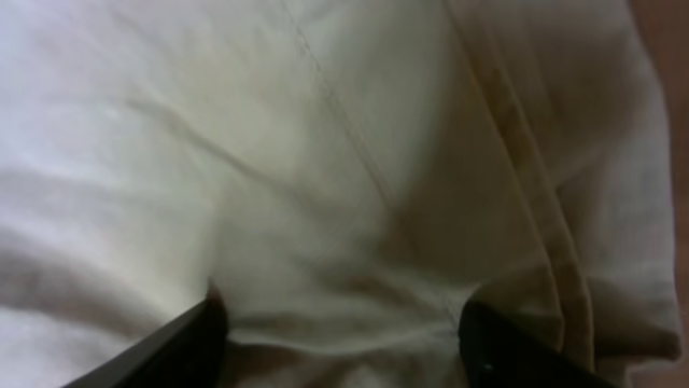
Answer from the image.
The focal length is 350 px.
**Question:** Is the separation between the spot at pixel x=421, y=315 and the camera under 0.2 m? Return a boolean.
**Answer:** True

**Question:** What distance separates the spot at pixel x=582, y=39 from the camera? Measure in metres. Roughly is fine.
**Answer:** Approx. 0.07 m

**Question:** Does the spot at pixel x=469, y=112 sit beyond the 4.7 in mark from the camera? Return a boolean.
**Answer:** False

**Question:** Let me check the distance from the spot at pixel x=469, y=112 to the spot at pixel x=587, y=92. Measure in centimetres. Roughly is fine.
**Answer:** Approx. 2 cm

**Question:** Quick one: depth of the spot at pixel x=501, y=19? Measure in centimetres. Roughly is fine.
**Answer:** Approx. 7 cm

